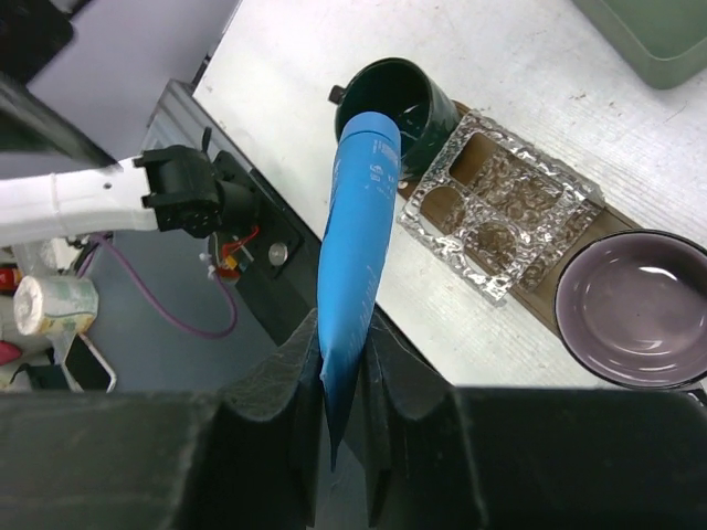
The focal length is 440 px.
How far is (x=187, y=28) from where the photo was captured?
651 mm

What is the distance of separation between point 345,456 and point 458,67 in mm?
423

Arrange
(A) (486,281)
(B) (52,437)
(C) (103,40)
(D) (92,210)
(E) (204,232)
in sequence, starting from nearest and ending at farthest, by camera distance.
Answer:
(B) (52,437), (A) (486,281), (D) (92,210), (E) (204,232), (C) (103,40)

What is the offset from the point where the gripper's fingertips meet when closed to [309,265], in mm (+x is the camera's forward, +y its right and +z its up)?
(366, -46, 16)

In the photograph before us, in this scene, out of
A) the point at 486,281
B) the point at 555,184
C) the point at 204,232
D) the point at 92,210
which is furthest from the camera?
the point at 204,232

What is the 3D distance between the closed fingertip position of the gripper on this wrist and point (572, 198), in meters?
0.19

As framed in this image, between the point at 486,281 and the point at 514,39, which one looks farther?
the point at 514,39

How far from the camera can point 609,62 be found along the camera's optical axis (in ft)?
1.15

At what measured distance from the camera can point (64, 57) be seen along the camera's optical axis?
581 millimetres

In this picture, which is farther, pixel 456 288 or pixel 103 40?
pixel 103 40

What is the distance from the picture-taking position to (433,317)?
427 mm

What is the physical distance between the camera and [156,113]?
71.0 cm

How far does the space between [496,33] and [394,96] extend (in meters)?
0.12

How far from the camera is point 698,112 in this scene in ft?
1.04

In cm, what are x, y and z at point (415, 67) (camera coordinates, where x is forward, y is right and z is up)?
(32.3, 4.8, 14.6)

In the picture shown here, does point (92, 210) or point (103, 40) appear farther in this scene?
point (103, 40)

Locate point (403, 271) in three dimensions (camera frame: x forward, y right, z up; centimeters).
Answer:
(44.8, 5.4, -0.8)

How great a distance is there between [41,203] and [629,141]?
1.703ft

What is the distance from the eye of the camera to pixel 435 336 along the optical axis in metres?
0.42

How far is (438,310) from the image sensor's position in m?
0.42

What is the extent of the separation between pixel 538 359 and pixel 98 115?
2.273 feet

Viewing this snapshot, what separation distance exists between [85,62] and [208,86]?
0.17m

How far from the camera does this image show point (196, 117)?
651 mm

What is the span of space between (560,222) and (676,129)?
0.15 metres

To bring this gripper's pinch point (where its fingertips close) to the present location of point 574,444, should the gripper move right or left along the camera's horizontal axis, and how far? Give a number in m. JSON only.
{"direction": "right", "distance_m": 0.019}

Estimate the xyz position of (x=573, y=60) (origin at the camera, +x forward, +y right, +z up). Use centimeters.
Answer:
(36.7, 19.0, 17.3)

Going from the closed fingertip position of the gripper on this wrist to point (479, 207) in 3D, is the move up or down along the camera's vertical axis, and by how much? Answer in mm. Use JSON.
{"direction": "up", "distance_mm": 58}
